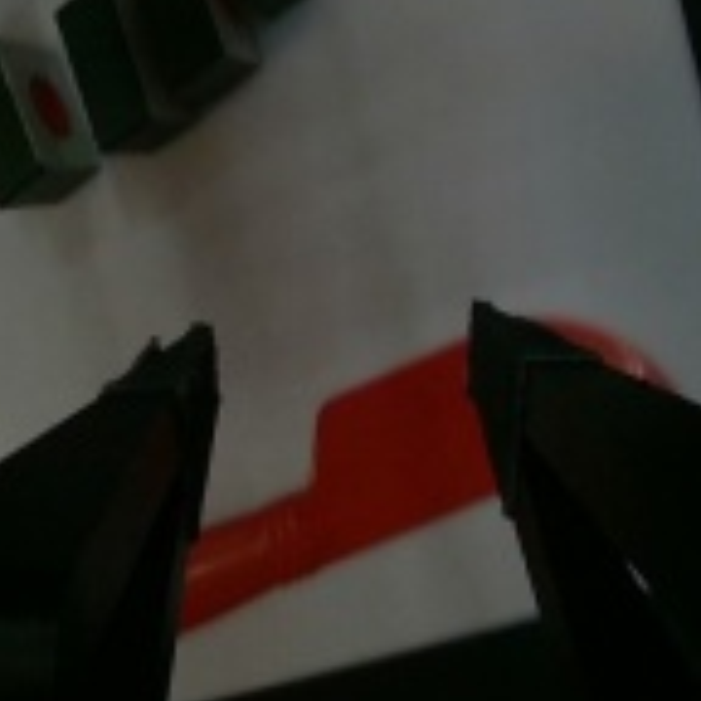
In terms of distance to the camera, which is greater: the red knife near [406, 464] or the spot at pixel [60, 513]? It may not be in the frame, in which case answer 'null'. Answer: The red knife near [406, 464]
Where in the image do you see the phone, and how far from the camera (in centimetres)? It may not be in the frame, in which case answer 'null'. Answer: null
